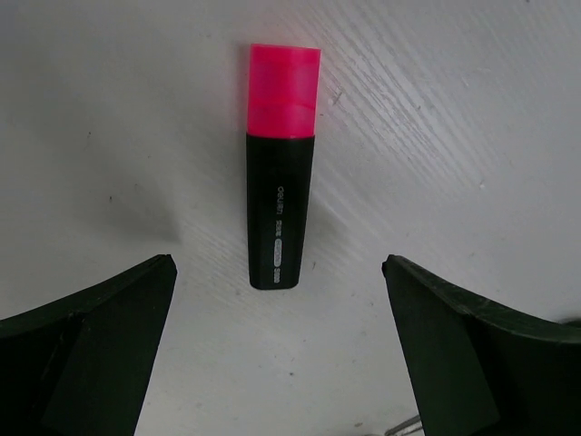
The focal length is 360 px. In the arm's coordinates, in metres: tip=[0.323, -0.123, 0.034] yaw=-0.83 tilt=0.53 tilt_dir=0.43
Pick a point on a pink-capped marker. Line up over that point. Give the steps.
Pink-capped marker: at (283, 72)
Spot straight below the gripper: (275, 250)
Offset right in the picture: about 0.004 m
Offset up in the picture: about 0.074 m
Picture right, in the arm's axes = (cos(yaw), sin(yaw)) = (cos(-0.83), sin(-0.83)) = (0.675, -0.738)
Picture up, in the arm's axes = (-sin(yaw), cos(yaw)) = (0.738, 0.675)
Move = offset right * picture right + offset up * picture up = 0.004 * (0.675, -0.738) + 0.074 * (0.738, 0.675) = (0.057, 0.047) m
Goal = tip + move = (0.323, -0.123) + (0.057, 0.047) = (0.380, -0.076) m
Length of the move = sqrt(0.057^2 + 0.047^2) = 0.074 m
Lined up to begin with (within 0.02 m)? 0.074 >= 0.02, so no
